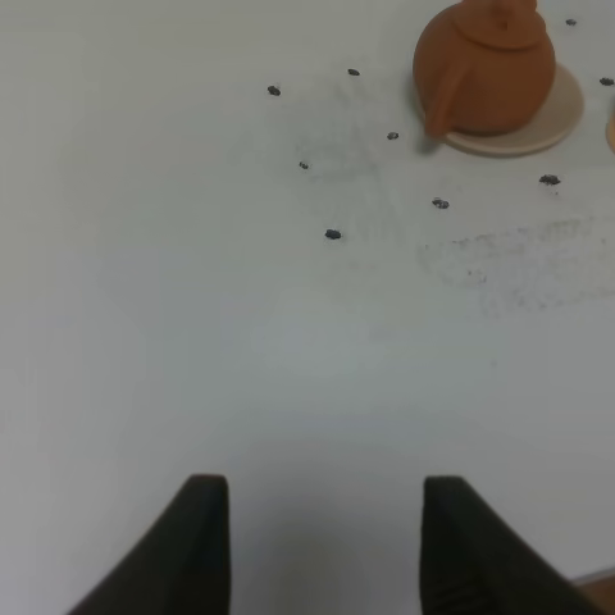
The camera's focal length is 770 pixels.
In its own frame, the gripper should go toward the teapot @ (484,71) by 10 centimetres to the right and 3 centimetres up.
